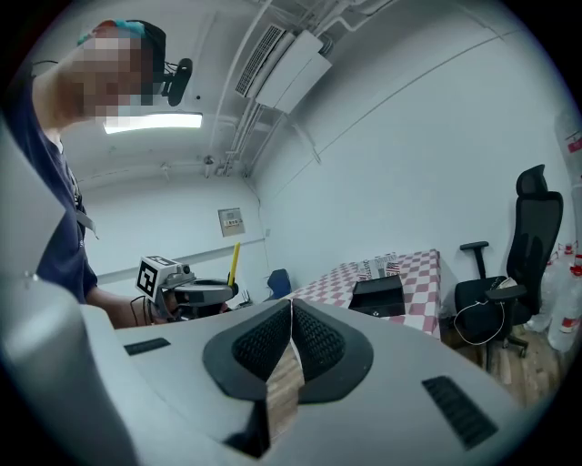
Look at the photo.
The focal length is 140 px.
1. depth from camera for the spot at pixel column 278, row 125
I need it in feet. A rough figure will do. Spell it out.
seven feet
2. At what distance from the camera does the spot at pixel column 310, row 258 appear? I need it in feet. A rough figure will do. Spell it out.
seven feet
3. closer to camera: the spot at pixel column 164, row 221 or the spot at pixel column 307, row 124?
the spot at pixel column 307, row 124
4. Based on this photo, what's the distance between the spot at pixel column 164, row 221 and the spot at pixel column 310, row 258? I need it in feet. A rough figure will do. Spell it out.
nine feet
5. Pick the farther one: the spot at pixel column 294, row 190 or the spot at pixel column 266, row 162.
the spot at pixel column 266, row 162
